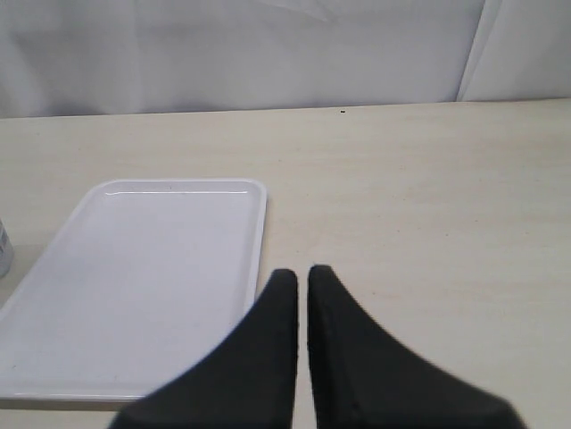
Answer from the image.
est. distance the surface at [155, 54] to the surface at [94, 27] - 9 cm
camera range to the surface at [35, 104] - 69 cm
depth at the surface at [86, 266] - 40 cm
